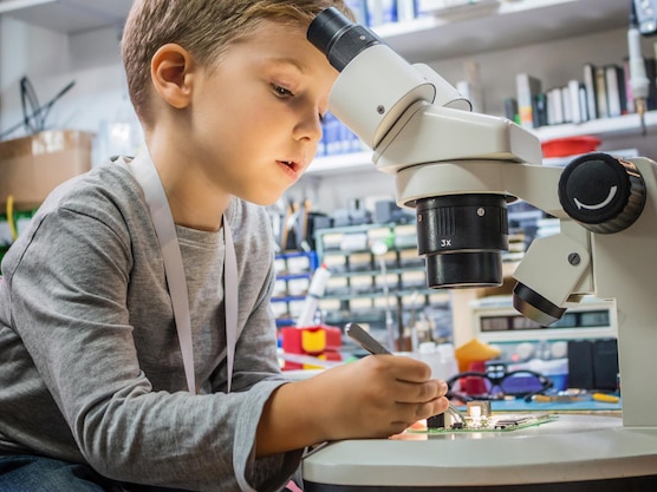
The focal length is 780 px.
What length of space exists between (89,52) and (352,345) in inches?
78.0

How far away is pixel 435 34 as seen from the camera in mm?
2586

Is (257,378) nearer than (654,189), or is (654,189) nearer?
(654,189)

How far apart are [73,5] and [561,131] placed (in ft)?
6.52

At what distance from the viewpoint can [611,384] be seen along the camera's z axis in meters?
1.15

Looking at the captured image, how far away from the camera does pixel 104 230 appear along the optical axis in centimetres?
66

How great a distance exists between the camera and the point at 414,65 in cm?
58

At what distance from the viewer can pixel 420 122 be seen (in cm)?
54

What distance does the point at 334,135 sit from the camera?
276 centimetres

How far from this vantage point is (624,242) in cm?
53

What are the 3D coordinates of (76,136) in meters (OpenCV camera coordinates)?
(-0.97, -0.42, 3.01)

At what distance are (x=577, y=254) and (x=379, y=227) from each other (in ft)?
6.19

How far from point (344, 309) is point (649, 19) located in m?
1.20

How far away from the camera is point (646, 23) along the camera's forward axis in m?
1.95

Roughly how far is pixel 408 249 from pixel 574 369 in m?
1.22

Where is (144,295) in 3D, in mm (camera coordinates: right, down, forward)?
(-166, 45, 707)

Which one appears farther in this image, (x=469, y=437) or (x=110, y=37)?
(x=110, y=37)

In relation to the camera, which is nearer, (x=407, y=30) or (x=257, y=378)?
(x=257, y=378)

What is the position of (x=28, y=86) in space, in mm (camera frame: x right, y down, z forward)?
(-1325, -706, 3480)

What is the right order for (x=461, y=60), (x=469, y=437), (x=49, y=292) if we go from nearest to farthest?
(x=469, y=437)
(x=49, y=292)
(x=461, y=60)

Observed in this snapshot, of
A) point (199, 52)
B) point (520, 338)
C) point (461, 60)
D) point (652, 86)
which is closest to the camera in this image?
point (199, 52)

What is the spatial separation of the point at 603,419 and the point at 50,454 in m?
0.47

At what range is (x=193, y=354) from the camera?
0.78 meters
